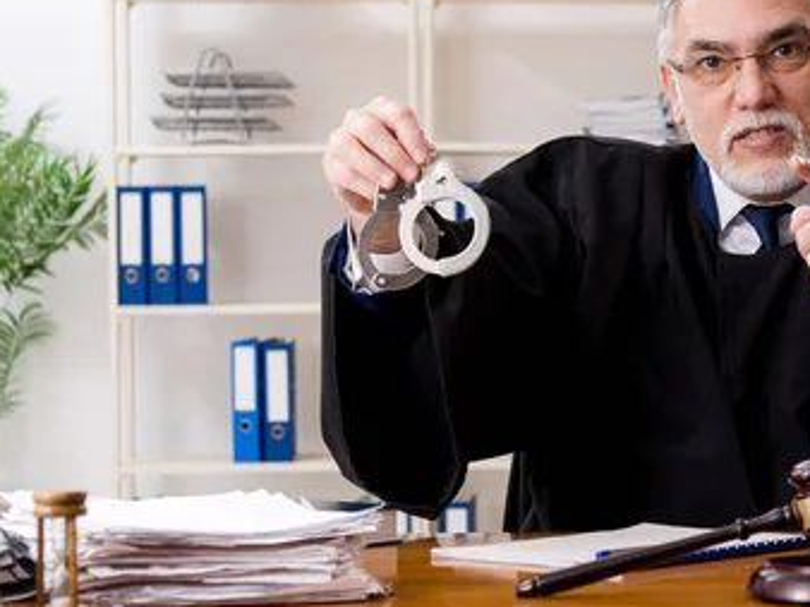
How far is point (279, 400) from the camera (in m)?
4.387
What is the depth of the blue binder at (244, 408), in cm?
437.5
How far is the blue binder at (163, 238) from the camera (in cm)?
434.0
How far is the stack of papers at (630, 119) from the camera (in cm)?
440.6
